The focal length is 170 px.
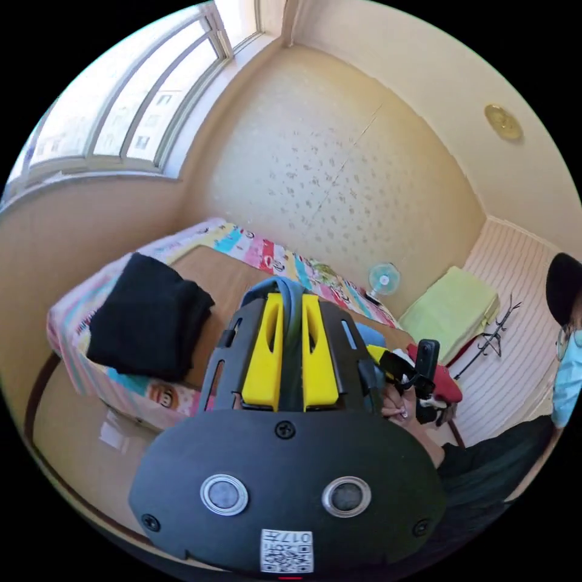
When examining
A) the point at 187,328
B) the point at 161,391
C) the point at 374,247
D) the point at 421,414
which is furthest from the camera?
the point at 374,247

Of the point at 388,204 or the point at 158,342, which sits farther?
the point at 388,204

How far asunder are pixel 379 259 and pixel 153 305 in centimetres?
243.4

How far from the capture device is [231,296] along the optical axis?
2.629 feet

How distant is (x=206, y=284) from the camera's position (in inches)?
30.01

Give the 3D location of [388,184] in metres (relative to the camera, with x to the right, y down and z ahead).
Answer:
(1.166, -1.384, 1.649)

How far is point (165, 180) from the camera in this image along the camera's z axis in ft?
3.497

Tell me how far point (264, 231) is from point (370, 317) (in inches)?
58.84

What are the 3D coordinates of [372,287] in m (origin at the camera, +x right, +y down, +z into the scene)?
(1.031, -0.126, 2.101)

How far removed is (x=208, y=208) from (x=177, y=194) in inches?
15.96

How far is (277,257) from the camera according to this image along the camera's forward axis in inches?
63.37

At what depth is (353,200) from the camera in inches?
69.66

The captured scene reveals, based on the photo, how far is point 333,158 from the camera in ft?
4.955

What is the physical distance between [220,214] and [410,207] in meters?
2.425

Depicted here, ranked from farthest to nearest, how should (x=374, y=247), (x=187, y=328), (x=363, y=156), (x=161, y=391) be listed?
(x=374, y=247)
(x=363, y=156)
(x=187, y=328)
(x=161, y=391)

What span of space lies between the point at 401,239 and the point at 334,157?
1387 millimetres

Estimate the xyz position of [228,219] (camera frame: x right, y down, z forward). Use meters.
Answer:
(-0.773, -0.902, 1.802)

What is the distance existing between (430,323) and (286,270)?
7.968ft

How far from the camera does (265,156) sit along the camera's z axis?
1475mm

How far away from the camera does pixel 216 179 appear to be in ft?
5.078

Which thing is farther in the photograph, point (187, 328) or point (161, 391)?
point (187, 328)

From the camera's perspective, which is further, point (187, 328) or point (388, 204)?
point (388, 204)

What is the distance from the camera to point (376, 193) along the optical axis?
171.5 centimetres
